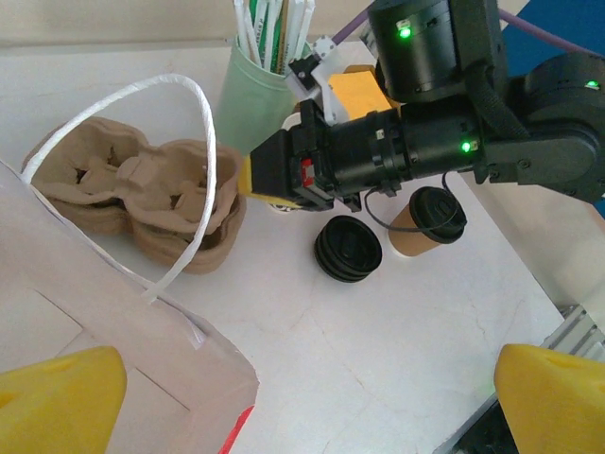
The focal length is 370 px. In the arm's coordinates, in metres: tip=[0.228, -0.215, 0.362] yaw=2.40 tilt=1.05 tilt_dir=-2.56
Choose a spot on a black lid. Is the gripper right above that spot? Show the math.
Black lid: at (347, 248)
Where the gripper would land: (175, 432)
Error right in the picture ≈ 0.188 m
Error up in the picture ≈ 0.225 m
Picture right, in the arm's axes = (cos(yaw), sin(yaw)) = (cos(2.40), sin(2.40)) = (-0.737, 0.675)
Picture up, in the arm's axes = (-sin(yaw), cos(yaw)) = (-0.675, -0.737)
Move = error right × picture right + error up × picture up = 0.188 × (-0.737, 0.675) + 0.225 × (-0.675, -0.737) = (-0.290, -0.039) m
Target = tip + move = (0.228, -0.215) + (-0.290, -0.039) = (-0.062, -0.254) m
Distance to move = √((-0.290)² + (-0.039)²) = 0.293 m
Lined up (within 0.02 m)? 0.293 ≥ 0.02, so no
